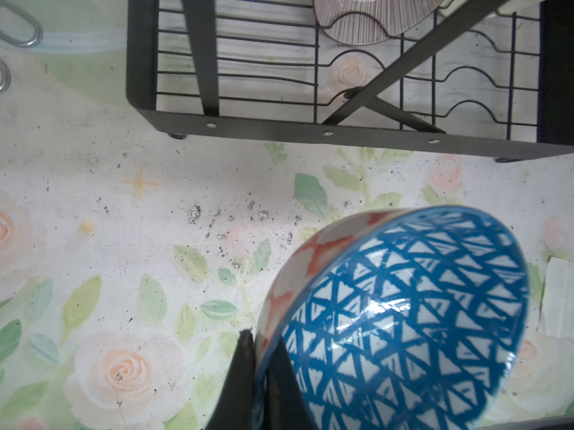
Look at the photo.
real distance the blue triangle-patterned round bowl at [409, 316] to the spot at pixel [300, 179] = 157 mm
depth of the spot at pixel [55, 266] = 210 mm
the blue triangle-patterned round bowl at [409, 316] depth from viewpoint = 136 mm
